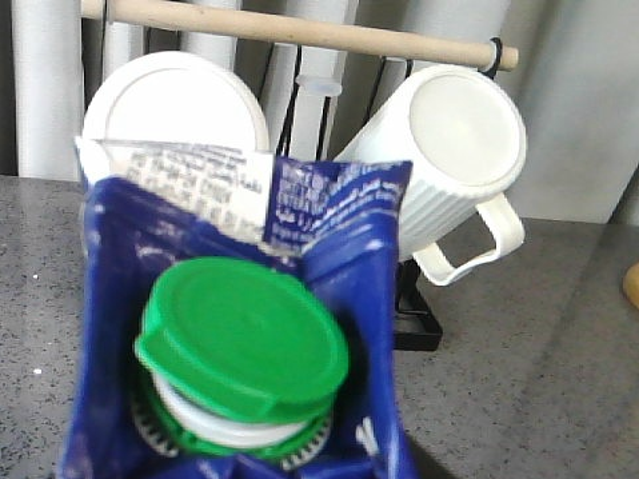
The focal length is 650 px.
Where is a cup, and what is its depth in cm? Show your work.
Pixel: (448, 120)
Endpoints: (398, 88), (504, 255)
Apparent size = sqrt((504 - 398)**2 + (255 - 88)**2) = 198 px
True size ~ 10.1 cm
Distance from the camera = focal length * true size / apparent size = 650 * 10.1 / 198 = 33.2 cm
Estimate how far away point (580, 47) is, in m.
0.559
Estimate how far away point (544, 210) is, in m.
0.644
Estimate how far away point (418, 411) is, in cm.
37.7
